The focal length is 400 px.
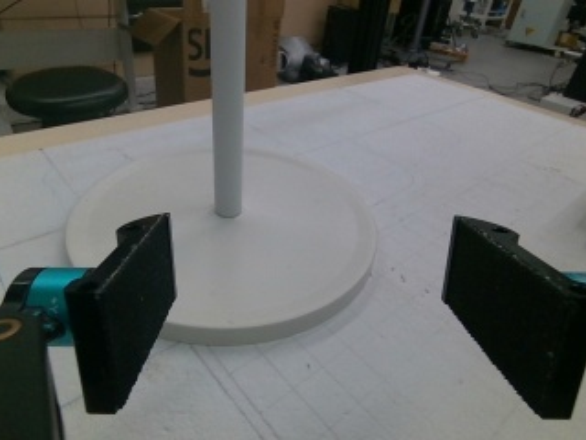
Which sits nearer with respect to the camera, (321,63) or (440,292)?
(440,292)

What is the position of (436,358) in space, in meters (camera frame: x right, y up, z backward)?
(0.076, -0.073, -0.213)

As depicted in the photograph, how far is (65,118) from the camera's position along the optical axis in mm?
1016

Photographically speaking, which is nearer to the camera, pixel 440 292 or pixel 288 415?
pixel 288 415

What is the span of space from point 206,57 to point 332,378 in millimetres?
1703

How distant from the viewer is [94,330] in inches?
2.70

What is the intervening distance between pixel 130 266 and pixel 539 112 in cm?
65.7

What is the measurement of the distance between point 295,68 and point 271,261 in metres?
2.60

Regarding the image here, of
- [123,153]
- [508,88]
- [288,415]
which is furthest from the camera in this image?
[508,88]

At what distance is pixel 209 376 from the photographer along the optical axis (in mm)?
189

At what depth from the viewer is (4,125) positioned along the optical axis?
1612mm

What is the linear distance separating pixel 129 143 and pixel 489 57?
4.42 metres

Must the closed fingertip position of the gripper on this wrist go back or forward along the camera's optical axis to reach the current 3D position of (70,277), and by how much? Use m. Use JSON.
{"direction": "back", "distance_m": 0.035}

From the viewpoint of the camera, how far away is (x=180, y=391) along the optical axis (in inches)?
7.12

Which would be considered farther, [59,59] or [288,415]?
[59,59]

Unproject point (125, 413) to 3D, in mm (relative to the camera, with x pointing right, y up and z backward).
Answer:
(-74, -85, -169)

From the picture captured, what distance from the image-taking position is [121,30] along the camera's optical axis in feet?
5.72

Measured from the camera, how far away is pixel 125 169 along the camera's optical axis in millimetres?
316

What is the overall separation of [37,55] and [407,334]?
6.721 feet

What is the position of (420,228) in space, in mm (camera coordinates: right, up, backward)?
(97, -6, -311)

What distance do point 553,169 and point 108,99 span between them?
1047 millimetres

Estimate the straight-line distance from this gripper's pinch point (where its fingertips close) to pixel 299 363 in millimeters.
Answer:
108

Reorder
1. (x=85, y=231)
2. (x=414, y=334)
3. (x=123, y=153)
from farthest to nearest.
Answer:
(x=123, y=153) → (x=85, y=231) → (x=414, y=334)

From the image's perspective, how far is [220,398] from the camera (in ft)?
0.59

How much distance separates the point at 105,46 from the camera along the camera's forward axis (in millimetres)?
1807

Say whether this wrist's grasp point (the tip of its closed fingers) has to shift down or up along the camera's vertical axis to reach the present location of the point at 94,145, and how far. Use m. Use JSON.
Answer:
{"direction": "up", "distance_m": 0.078}

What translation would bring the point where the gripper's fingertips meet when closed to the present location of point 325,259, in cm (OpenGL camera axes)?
(1.7, -1.7, -13.8)
